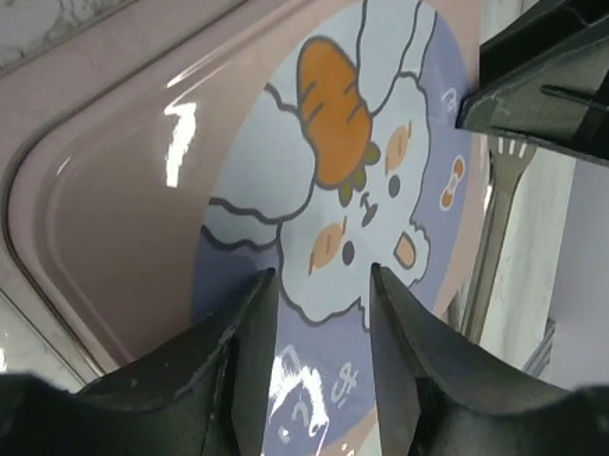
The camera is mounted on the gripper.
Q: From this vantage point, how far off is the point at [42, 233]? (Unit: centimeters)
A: ~9.9 cm.
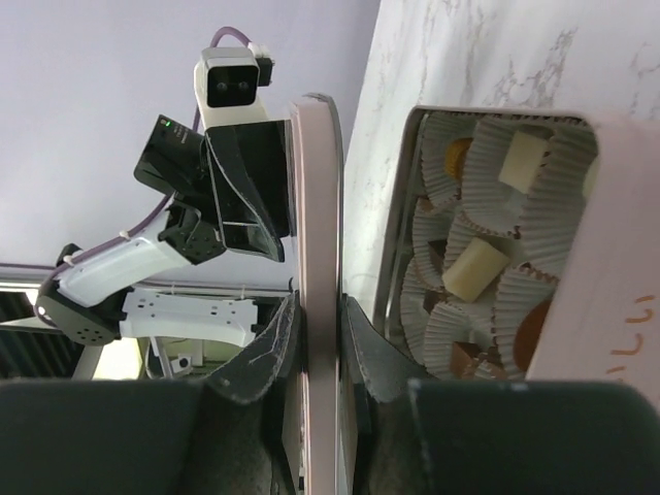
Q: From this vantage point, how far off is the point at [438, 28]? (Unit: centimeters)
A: ~36.7 cm.
